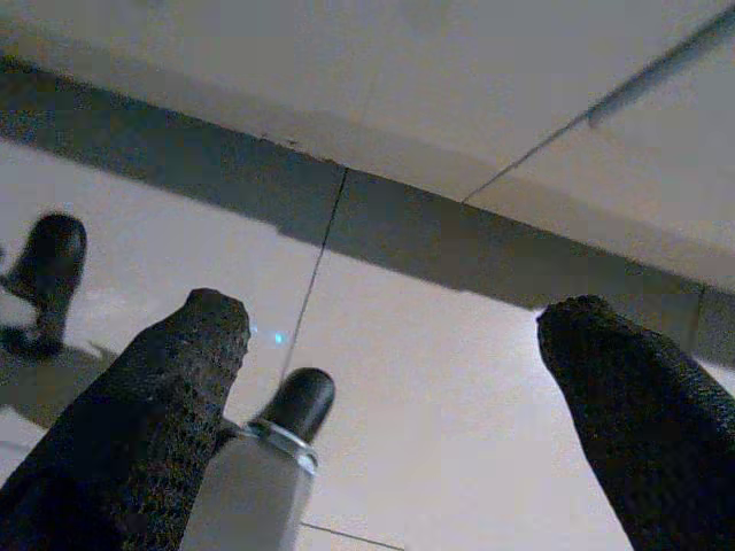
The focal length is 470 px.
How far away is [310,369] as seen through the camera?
0.619 m

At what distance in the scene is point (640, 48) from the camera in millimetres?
241

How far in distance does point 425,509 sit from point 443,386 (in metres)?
0.165

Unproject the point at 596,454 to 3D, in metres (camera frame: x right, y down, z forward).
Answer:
(0.041, 0.033, 0.081)

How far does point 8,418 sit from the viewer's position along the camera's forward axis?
0.583 meters

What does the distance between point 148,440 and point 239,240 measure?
0.583 metres

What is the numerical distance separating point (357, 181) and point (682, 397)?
592 mm

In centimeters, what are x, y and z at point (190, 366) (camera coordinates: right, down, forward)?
(-2.8, 1.6, 7.3)

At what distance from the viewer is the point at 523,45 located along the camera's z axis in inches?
10.42

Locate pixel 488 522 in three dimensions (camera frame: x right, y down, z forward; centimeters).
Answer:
(16.9, 34.6, 62.2)

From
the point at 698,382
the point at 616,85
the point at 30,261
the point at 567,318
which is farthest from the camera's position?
the point at 30,261

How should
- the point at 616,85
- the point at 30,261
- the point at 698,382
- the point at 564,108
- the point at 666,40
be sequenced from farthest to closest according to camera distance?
the point at 30,261
the point at 564,108
the point at 616,85
the point at 666,40
the point at 698,382

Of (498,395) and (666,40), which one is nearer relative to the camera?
(666,40)

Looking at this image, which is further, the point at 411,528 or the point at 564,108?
the point at 411,528

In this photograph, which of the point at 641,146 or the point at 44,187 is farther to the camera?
the point at 44,187

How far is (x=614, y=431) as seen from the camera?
0.076 meters

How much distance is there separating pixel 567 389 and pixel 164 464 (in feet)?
0.243

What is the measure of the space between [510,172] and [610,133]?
12.9 cm

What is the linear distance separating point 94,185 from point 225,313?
62.4 cm

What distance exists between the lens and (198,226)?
24.41 inches

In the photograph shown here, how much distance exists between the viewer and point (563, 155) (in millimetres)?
384

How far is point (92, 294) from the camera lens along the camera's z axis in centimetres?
60.2

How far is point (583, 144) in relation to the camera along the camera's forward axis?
35.5 centimetres
